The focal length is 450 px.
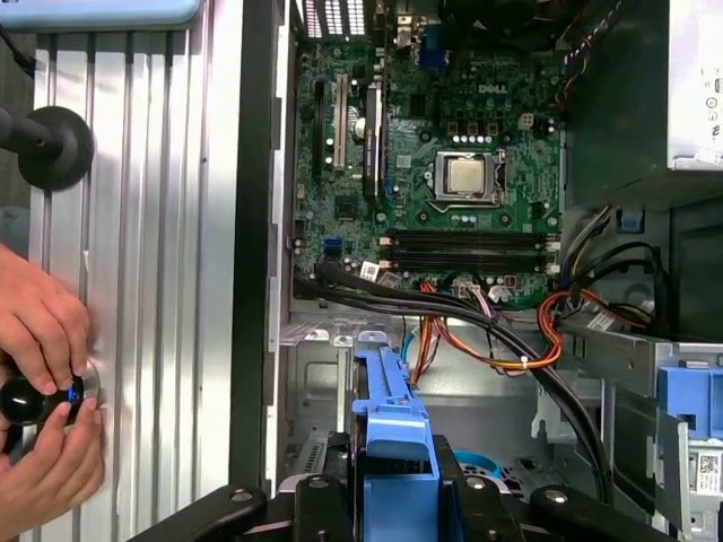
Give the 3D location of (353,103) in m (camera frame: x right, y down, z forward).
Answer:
(-0.008, -0.159, 0.409)

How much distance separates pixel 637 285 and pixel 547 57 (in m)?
0.23

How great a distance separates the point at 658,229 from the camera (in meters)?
0.41

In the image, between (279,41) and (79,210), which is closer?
(279,41)

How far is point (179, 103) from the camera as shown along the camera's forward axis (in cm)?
44.0

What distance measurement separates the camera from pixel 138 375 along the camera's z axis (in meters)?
0.44

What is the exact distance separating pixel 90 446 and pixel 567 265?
47.1cm

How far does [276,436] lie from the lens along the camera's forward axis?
0.27 meters

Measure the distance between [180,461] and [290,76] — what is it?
37.7 cm

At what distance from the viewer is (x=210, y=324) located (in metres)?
0.44

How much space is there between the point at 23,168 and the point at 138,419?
0.888ft

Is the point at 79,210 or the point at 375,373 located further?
the point at 79,210

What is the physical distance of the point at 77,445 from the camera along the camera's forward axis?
40.2 cm

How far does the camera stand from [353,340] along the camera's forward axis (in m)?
0.27

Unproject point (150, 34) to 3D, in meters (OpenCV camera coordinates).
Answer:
(-0.210, -0.241, 0.439)

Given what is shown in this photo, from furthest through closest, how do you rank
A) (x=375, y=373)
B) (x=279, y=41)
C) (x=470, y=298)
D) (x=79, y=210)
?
(x=79, y=210) > (x=470, y=298) > (x=279, y=41) > (x=375, y=373)

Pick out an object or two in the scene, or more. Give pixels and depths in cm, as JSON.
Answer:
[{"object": "black knob", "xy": [35, 398], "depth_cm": 39.0}, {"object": "disk", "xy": [391, 434], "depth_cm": 11.9}]

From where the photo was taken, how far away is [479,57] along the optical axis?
41.1 cm
